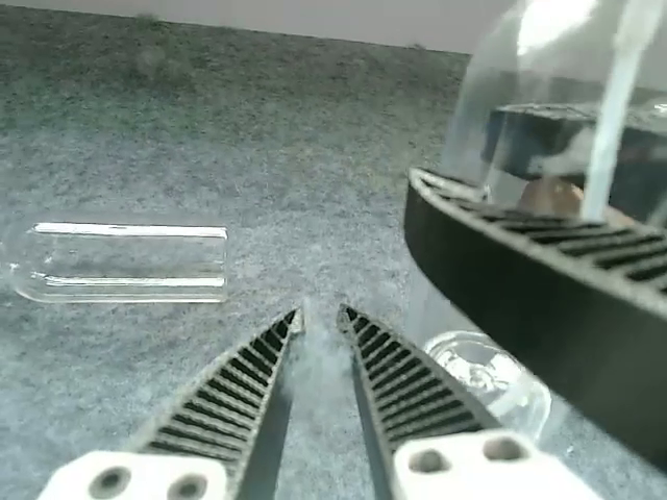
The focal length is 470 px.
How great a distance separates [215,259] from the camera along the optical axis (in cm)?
25.4

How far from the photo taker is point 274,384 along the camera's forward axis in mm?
105

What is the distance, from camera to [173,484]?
0.229 ft

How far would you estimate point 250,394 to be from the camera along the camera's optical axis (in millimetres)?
100

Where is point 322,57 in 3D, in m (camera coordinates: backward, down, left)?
(-0.412, -0.168, 0.009)

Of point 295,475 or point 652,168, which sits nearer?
point 652,168

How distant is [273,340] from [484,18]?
1.433 feet

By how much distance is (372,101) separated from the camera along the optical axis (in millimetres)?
383

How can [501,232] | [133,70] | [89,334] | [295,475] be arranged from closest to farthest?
[501,232]
[295,475]
[89,334]
[133,70]

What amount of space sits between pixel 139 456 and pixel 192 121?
28.5cm

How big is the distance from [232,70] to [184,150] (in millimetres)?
105

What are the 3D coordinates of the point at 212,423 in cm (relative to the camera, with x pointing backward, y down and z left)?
(-8.9, 3.3, 2.3)

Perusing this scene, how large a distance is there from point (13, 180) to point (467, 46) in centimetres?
40.7

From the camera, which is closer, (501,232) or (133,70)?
(501,232)

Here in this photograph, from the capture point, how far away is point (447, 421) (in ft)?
0.29

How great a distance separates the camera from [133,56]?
35.9 centimetres

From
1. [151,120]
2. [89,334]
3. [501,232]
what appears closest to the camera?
[501,232]

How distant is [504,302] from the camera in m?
0.06

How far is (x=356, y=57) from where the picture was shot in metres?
0.42

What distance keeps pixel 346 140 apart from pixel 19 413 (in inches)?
9.95

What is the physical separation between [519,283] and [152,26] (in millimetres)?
419

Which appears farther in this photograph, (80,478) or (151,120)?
(151,120)

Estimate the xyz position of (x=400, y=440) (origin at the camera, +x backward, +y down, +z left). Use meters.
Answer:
(-0.086, 0.035, -0.012)
